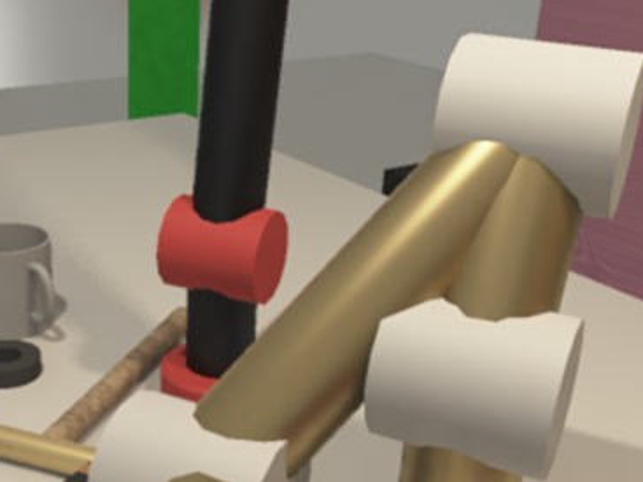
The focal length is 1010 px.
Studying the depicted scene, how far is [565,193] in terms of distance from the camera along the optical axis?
2.090 feet

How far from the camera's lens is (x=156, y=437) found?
2.060 ft

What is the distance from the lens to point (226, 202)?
864 millimetres

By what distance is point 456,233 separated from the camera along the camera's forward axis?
63.3 centimetres

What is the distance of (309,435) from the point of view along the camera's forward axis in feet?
2.07

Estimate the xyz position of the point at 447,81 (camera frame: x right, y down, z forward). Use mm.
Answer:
(79, -100, 649)

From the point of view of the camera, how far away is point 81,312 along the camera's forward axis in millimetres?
1105

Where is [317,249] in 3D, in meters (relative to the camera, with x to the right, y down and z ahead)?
(-0.005, 0.012, 1.338)

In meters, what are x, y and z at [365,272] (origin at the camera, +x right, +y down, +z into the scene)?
(0.027, 0.020, 0.635)

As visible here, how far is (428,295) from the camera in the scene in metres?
0.64

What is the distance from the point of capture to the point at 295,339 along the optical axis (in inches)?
24.92

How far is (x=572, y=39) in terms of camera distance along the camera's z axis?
2.75 metres
